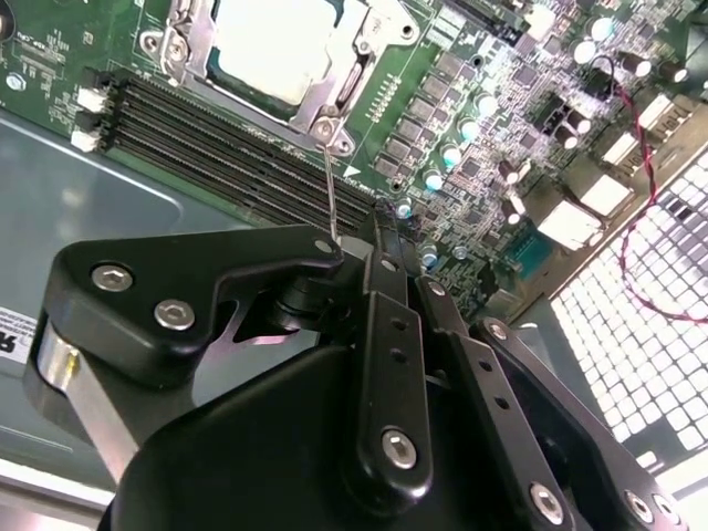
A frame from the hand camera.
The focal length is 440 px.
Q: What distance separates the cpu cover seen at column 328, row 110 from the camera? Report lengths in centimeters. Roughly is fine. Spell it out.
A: nineteen centimetres
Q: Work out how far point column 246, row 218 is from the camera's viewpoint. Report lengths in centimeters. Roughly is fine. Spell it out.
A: twenty-three centimetres
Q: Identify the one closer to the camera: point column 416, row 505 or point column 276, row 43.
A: point column 416, row 505
